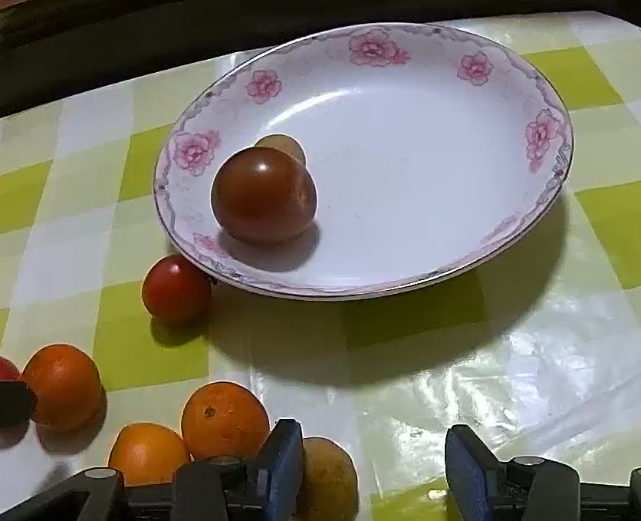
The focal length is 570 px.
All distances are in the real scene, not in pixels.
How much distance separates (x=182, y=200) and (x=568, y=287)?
0.166 metres

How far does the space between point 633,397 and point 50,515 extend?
180mm

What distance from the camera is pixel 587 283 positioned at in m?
0.206

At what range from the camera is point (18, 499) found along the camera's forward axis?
192 mm

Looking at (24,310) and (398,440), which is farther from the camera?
(24,310)

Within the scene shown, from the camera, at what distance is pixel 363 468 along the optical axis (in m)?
0.181

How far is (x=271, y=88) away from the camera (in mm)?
297

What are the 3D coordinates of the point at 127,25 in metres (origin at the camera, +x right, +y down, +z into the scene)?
(-0.130, -0.156, 0.341)

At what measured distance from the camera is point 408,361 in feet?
0.666

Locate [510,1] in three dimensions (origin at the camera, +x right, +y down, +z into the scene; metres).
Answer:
(0.117, -0.167, 0.322)

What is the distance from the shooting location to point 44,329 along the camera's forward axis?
0.246m

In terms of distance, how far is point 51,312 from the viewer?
252mm

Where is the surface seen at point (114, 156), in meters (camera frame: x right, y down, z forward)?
(-0.122, -0.062, 0.317)

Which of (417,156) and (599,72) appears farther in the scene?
(599,72)

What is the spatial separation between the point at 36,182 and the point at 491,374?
284 millimetres

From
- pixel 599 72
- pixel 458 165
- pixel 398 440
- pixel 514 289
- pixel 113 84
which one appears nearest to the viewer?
pixel 398 440

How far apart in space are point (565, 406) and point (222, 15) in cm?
30.1

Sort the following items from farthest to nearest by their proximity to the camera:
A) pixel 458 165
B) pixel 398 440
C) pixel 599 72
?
pixel 599 72 → pixel 458 165 → pixel 398 440

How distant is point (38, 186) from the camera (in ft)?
1.036

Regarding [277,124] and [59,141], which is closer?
[277,124]

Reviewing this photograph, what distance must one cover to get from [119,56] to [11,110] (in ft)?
0.353

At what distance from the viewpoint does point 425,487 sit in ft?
0.563

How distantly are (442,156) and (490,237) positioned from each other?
6.7 centimetres
